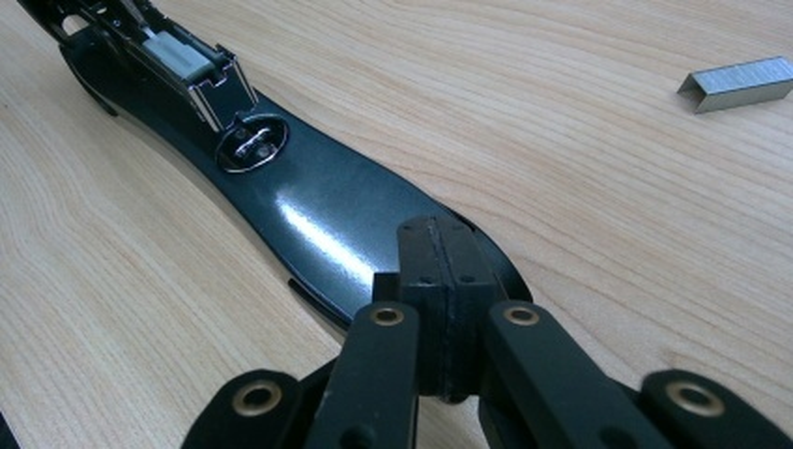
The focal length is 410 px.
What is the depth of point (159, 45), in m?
0.135
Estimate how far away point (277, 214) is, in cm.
13.3
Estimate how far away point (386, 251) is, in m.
0.105
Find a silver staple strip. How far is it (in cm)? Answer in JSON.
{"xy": [747, 83], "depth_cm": 14.5}
